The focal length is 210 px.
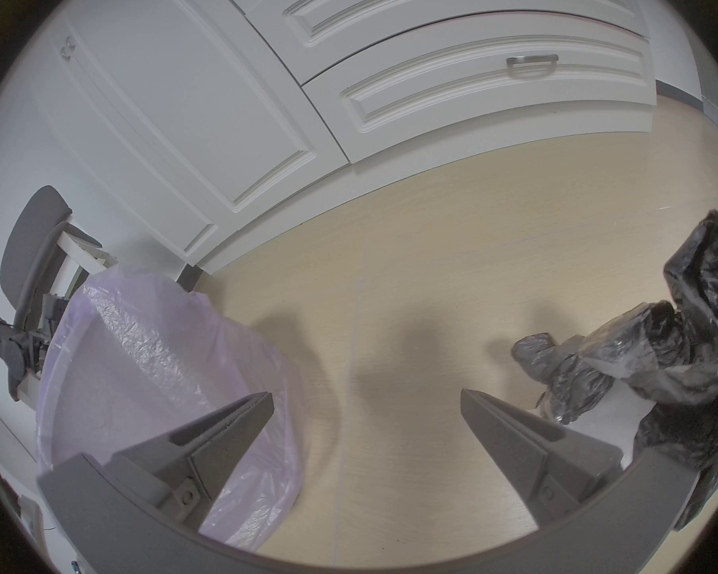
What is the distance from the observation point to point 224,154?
1.230ft

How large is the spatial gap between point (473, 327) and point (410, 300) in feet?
0.268

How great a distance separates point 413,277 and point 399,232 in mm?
96

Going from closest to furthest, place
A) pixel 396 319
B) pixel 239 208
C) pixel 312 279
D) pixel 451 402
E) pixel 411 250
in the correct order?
pixel 451 402 → pixel 396 319 → pixel 411 250 → pixel 312 279 → pixel 239 208

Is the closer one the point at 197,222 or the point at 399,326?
the point at 399,326

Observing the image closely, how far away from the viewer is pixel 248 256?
2.097 feet

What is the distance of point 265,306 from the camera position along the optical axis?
404 mm

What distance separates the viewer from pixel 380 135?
0.335m

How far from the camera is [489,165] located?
30.9cm

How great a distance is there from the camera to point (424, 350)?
0.678 ft

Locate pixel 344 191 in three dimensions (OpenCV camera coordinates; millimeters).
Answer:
(-34, -223, 455)

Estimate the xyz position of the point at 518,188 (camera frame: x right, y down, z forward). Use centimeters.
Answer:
(24.7, -15.5, 25.0)

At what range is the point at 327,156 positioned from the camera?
0.381 meters

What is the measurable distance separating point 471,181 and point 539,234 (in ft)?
0.536

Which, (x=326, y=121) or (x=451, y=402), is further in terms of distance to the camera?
(x=326, y=121)

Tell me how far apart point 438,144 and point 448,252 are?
251 millimetres

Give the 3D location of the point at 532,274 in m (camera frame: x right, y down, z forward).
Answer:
(0.190, -0.015, 0.184)

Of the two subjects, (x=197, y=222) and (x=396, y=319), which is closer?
(x=396, y=319)

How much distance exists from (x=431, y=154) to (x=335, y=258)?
0.942ft

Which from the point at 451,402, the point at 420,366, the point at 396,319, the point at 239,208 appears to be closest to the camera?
the point at 451,402

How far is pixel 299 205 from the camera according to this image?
1.629ft

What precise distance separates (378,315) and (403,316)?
0.034 meters

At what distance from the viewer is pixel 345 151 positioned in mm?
368
